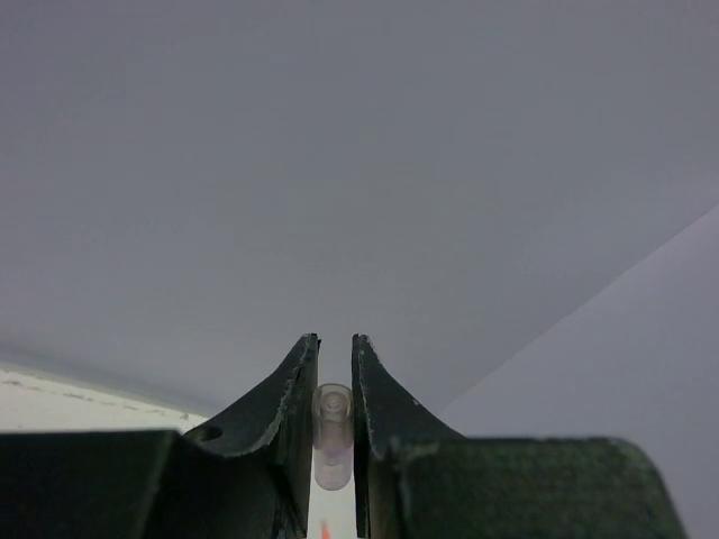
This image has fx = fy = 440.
Q: Compute the norm of the vector from pixel (248, 445) to pixel (692, 400). (Unit: inches)
A: 32.6
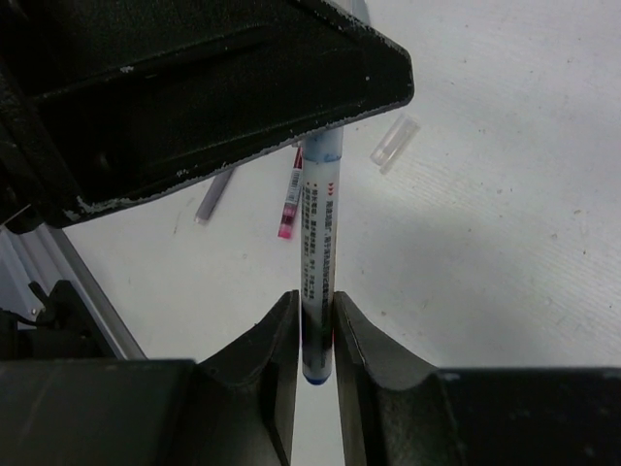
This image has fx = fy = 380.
Q: Compute the norm of the vector from pixel (278, 87) to pixel (468, 276). (Unit: inches)
A: 7.9
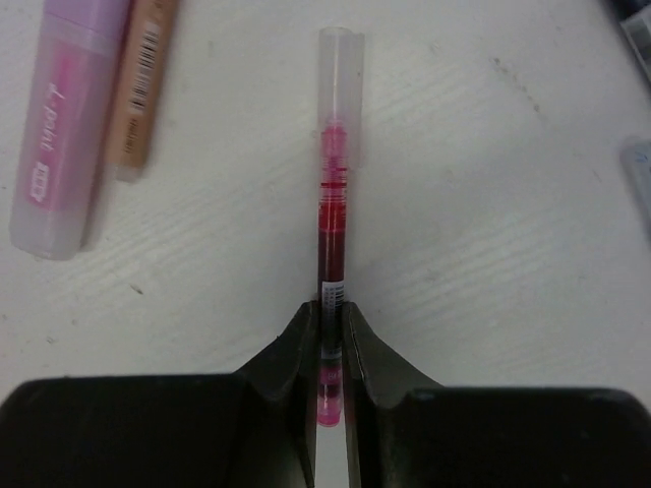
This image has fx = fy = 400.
Q: Compute the norm of the vector from pixel (337, 473) to pixel (433, 298). (Unit: inches)
A: 3.4
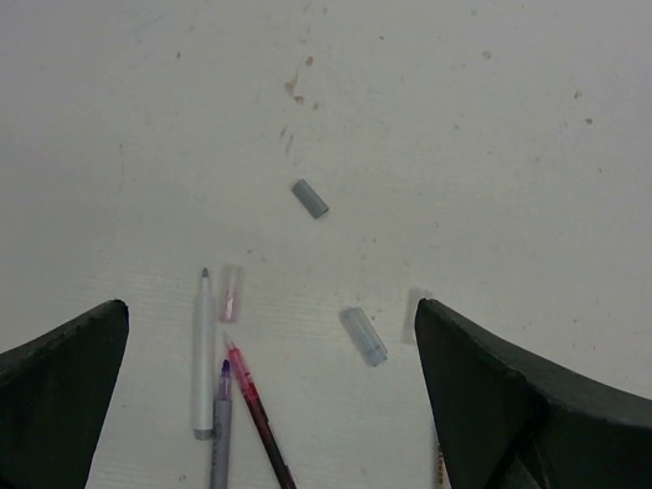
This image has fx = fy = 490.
Q: Compute the norm of the vector from pixel (75, 373) to pixel (103, 286). (Unit: inches)
A: 9.3
